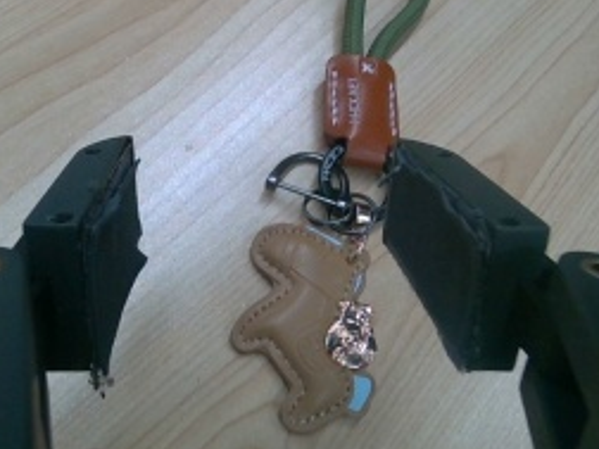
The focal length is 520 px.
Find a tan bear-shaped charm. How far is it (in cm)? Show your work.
Pixel: (305, 262)
Edge pixels: (303, 226), (303, 431)
Apparent size = 431 − 226 = 205 px
Real size ≈ 5.7 cm
Distance from the camera = focal length × real size / apparent size = 520 × 5.7 / 205 = 14.5 cm
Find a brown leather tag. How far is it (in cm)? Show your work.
Pixel: (362, 100)
Edge pixels: (324, 112), (398, 112)
Apparent size = 398 − 324 = 74 px
Real size ≈ 2.5 cm
Distance from the camera = focal length × real size / apparent size = 520 × 2.5 / 74 = 17.6 cm
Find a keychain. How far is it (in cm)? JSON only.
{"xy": [305, 326], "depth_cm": 14.4}
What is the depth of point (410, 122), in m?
0.184
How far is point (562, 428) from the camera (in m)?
0.065
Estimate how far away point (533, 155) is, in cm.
18.5
